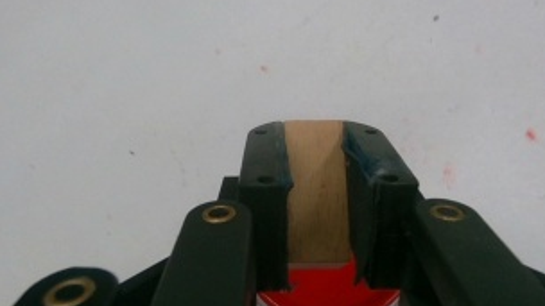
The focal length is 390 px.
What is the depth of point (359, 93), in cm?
19.8
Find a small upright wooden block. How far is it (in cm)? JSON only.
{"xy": [318, 195], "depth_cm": 10.3}
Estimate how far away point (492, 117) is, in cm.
18.0
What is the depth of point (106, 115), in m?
0.221
